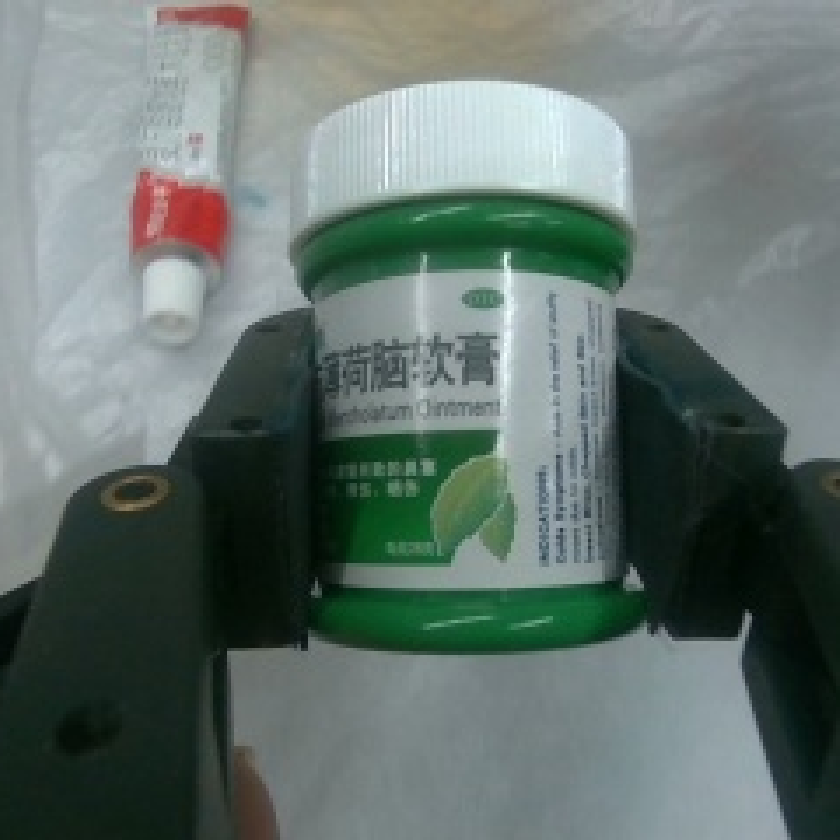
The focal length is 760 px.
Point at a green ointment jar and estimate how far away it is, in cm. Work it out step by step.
Location: (463, 176)
Edge pixels: (458, 81), (472, 648)
Size in the image = sqrt((472 - 458)^2 + (648 - 81)^2) = 567 px
Real size: about 6.5 cm
Depth = focal length * real size / size in the image = 760 * 6.5 / 567 = 8.7 cm
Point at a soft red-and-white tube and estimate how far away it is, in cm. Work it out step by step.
Location: (183, 162)
Edge pixels: (140, 168), (230, 175)
Size in the image = sqrt((230 - 140)^2 + (175 - 168)^2) = 90 px
Real size: about 2.4 cm
Depth = focal length * real size / size in the image = 760 * 2.4 / 90 = 20.3 cm
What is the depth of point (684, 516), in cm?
8.1
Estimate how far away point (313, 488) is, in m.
0.095
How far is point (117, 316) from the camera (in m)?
0.196
